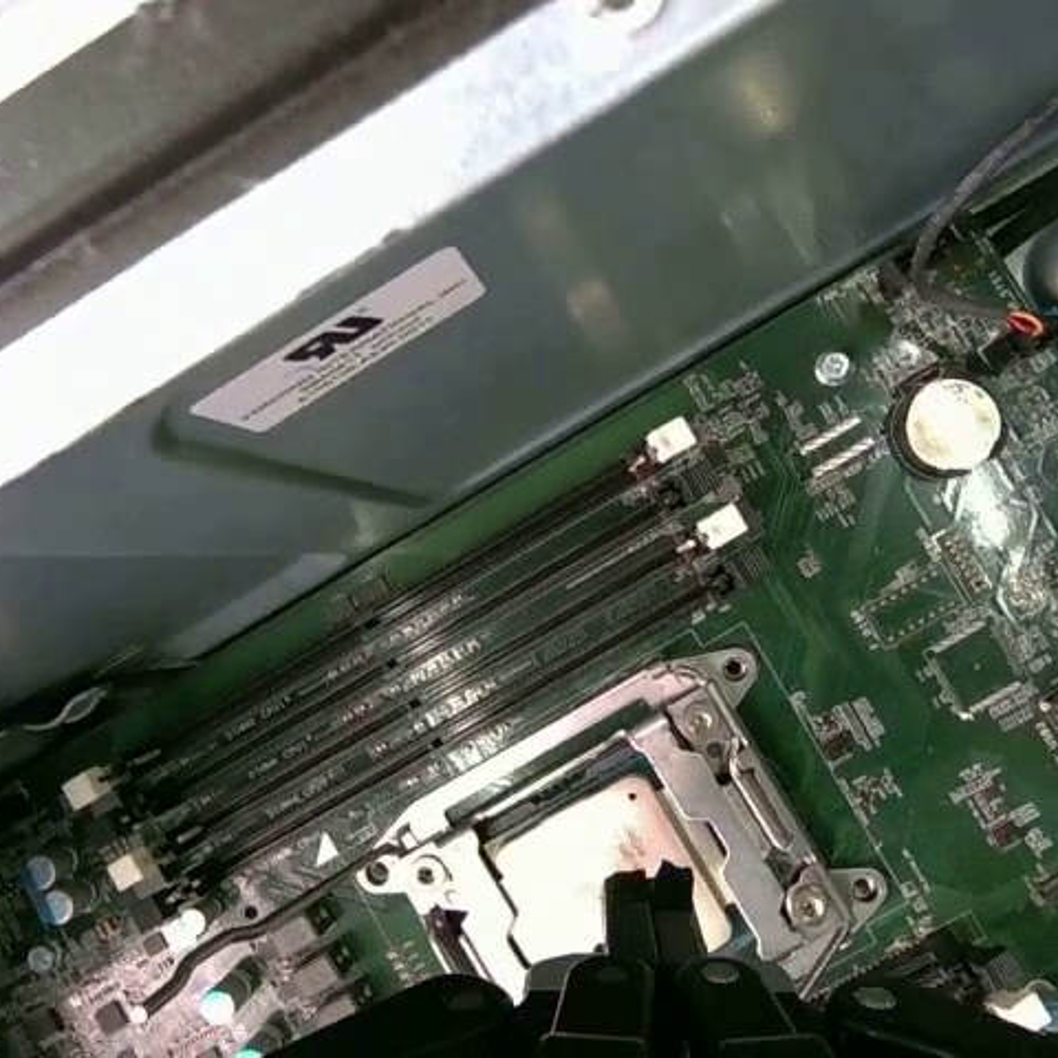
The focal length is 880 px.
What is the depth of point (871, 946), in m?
0.19
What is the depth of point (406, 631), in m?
0.20
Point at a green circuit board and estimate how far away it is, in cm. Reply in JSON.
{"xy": [920, 616], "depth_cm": 19.1}
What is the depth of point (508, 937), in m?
0.19
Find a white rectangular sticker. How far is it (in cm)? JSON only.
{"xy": [435, 287], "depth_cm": 8.8}
